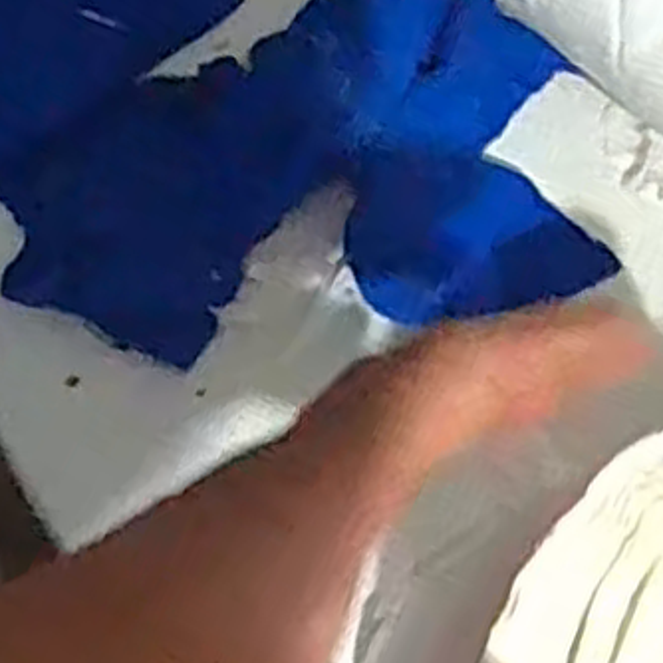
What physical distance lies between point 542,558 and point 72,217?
0.835ft

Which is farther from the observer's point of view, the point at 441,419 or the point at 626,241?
the point at 626,241

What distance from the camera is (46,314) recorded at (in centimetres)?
44.3

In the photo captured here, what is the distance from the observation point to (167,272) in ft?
1.478

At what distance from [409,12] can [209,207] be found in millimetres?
111

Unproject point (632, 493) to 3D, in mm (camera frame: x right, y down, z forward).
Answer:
(65, 35, 270)

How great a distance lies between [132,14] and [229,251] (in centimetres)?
10.9

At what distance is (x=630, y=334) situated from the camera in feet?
0.824

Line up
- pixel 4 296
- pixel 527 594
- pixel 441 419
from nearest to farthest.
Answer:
pixel 441 419
pixel 527 594
pixel 4 296

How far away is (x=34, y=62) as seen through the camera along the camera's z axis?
479 millimetres

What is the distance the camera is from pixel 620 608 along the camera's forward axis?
26.2 centimetres

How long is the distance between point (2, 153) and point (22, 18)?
0.189ft

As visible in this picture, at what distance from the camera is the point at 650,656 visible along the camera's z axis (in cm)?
25.9

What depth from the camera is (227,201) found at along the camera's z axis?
0.462 m

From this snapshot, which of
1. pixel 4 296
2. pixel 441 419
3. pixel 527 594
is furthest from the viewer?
pixel 4 296

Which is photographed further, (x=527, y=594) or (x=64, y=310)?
(x=64, y=310)

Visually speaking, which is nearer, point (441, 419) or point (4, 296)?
point (441, 419)

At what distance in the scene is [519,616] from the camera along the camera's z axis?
26.0 cm

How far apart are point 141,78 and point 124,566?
0.284 meters

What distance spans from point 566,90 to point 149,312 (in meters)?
0.187

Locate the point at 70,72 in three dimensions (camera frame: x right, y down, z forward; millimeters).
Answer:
(-101, -100, 478)

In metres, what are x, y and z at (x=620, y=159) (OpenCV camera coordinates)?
(0.112, -0.067, 0.481)

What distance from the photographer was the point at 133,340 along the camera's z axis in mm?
442
